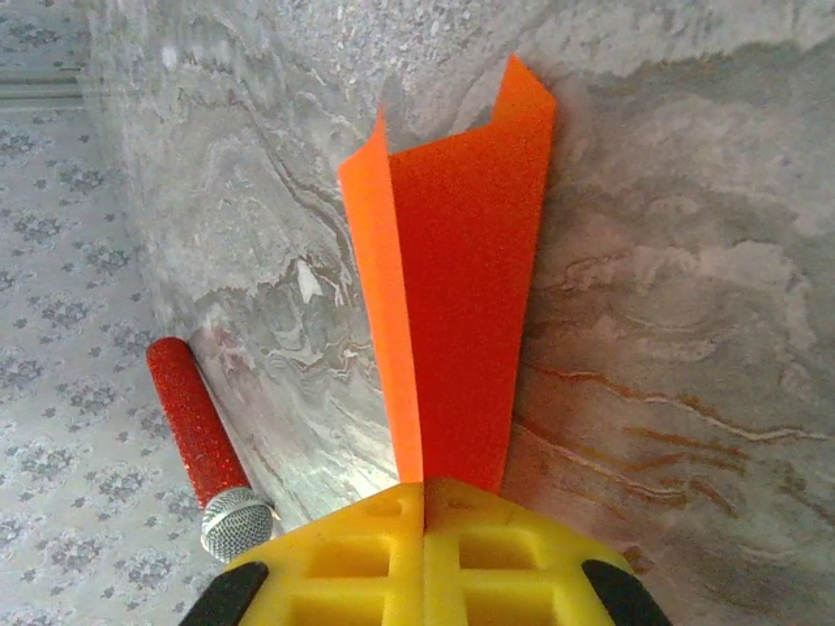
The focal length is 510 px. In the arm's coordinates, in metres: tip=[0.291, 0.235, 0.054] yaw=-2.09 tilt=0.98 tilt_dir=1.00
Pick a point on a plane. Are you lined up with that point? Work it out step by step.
Plane: pixel (457, 300)
Spot straight below the gripper: (566, 432)
Gap right in the image: about -0.017 m
Gap up in the image: about 0.030 m
Image right, in the arm's axes = (cos(yaw), sin(yaw)) = (cos(-2.09), sin(-2.09)) = (-0.496, -0.868)
Image up, in the arm's axes = (-sin(yaw), cos(yaw)) = (0.868, -0.496)
Move = gap right * image right + gap up * image up = -0.017 * (-0.496, -0.868) + 0.030 * (0.868, -0.496) = (0.034, 0.000) m
New position = tip + move = (0.291, 0.235) + (0.034, 0.000) = (0.325, 0.235) m
Length of the move = sqrt(0.034^2 + 0.000^2) = 0.034 m
Lined up (within 0.02 m)? 0.034 >= 0.02, so no
